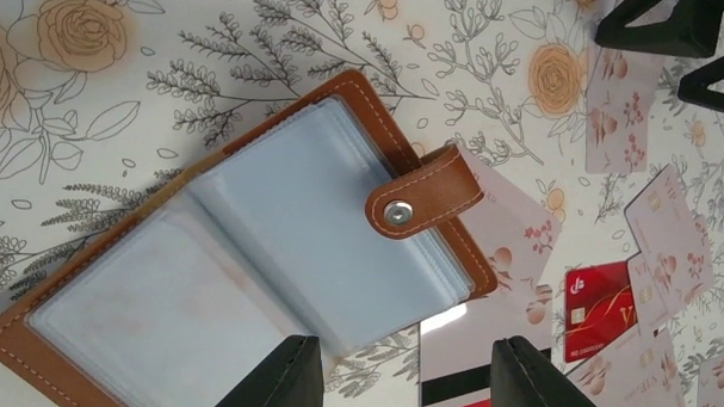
Suppose the gripper grabbed at its current spot and missed the pale pinkish-white credit card near [673, 241]; from the camera's view, was the miss to the left or right of the pale pinkish-white credit card near [673, 241]?
left
If you covered the half of the photo that doesn't show the red card near [599, 293], which half would stay visible, left or right?
right
